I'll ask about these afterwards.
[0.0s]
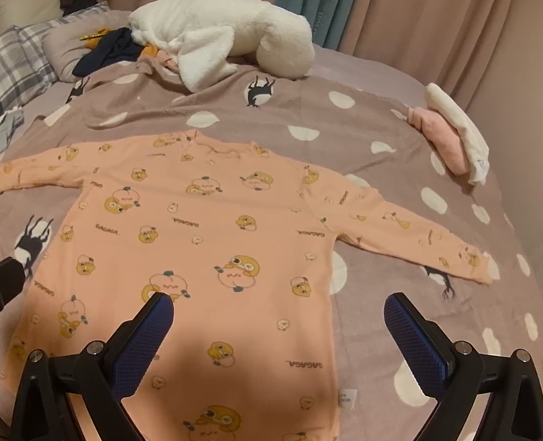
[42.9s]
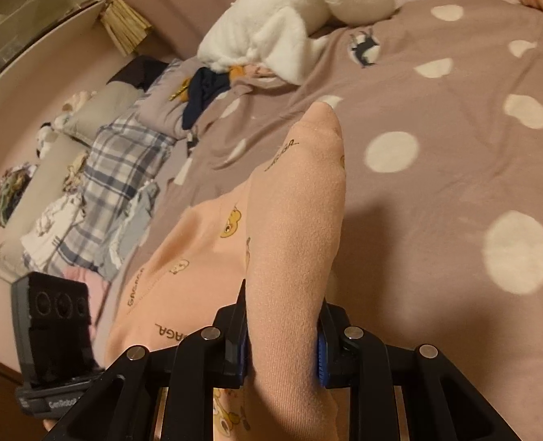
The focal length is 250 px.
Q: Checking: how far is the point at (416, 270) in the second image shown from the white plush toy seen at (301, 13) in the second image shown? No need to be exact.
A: About 50 cm
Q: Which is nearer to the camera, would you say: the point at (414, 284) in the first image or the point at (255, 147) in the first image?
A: The point at (414, 284) in the first image
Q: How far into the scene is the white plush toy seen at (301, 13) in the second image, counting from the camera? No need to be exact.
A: About 37 cm
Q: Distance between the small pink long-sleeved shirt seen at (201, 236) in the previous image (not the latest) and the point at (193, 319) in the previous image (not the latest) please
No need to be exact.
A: About 9 cm
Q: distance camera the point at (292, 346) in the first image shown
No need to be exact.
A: About 21 cm
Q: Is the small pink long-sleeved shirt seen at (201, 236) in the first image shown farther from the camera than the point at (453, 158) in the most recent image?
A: Yes
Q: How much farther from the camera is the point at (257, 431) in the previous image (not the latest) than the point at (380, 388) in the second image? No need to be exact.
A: 10 cm
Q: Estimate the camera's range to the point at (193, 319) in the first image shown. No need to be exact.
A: About 21 cm
